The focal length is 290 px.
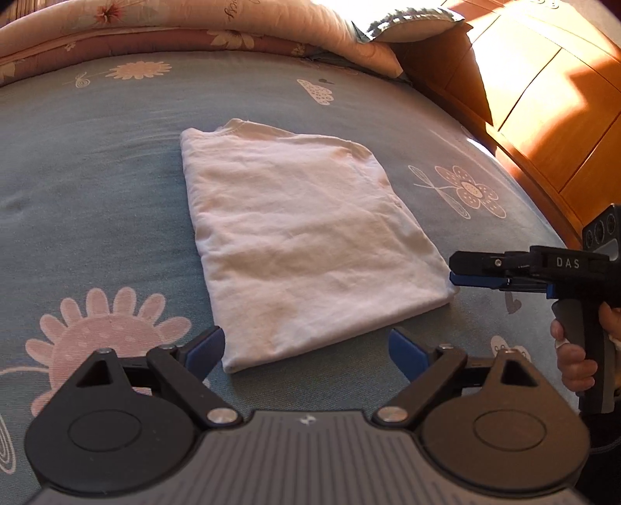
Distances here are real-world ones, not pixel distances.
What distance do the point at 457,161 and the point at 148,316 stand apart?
62.0 cm

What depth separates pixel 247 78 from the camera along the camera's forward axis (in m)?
0.494

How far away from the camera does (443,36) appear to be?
69.9 cm

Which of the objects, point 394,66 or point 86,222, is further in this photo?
point 394,66

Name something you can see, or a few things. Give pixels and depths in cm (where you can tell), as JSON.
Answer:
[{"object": "pillow", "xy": [411, 23], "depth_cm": 63.2}, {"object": "rolled floral quilt", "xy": [193, 35], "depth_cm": 54.8}, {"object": "grey-blue flowered bedsheet", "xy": [97, 186], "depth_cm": 24.1}, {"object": "folded pale pink shirt", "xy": [303, 232], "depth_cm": 24.8}, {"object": "orange wooden headboard", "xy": [550, 101]}]

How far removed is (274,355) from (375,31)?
2.972 ft

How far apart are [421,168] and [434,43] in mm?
740

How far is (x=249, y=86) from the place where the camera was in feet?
1.548

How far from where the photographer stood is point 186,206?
0.261 meters

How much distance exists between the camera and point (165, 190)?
10.40 inches

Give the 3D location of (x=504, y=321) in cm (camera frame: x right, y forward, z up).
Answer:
(23.9, 28.8, -7.1)

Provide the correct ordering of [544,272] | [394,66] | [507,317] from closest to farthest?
[544,272], [507,317], [394,66]

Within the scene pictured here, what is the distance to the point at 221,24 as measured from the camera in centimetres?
53.8

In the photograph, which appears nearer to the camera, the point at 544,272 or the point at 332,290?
the point at 544,272

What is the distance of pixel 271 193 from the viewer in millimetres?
269

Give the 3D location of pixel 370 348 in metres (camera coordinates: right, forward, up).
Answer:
(0.050, 0.223, -0.069)

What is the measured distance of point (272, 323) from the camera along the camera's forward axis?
0.665 feet

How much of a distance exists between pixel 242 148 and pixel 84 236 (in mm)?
195
